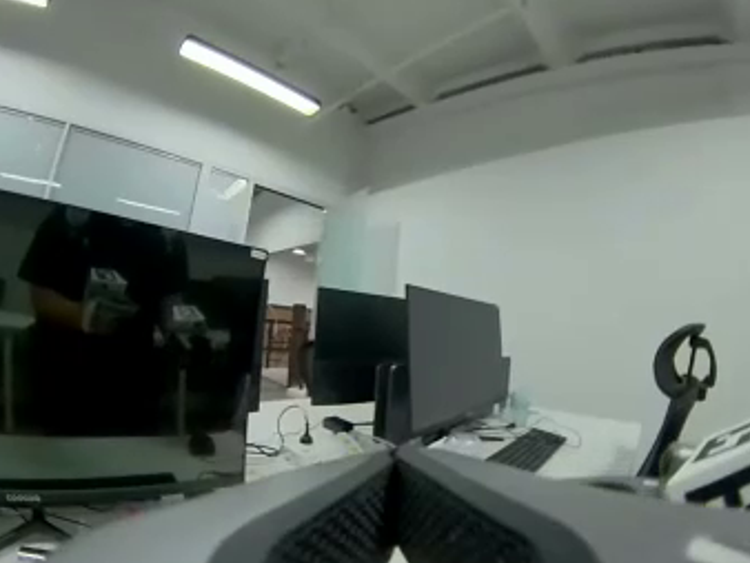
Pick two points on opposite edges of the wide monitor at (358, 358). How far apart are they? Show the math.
Physical span ≈ 34.9 cm
Edge pixels: (356, 402), (363, 294)
Span in the image = √((363 − 356)² + (402 − 294)²) = 108 px
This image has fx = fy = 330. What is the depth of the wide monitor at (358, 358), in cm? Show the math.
Depth = focal length × physical span ÷ span in the image = 330 × 34.9 ÷ 108 = 106.6 cm
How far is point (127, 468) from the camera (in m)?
0.336
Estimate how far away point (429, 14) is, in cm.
219.9
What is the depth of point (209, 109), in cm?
261.7
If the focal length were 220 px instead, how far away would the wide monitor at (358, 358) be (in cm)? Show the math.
Depth = focal length × physical span ÷ span in the image = 220 × 34.9 ÷ 108 = 71.1 cm
